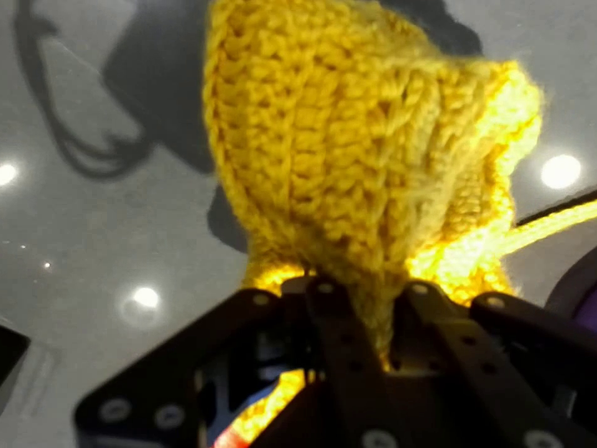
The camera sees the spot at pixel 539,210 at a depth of 28 centimetres.
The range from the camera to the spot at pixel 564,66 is 24 centimetres.
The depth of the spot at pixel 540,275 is 30 centimetres.
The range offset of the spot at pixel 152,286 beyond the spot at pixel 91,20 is 8 centimetres.
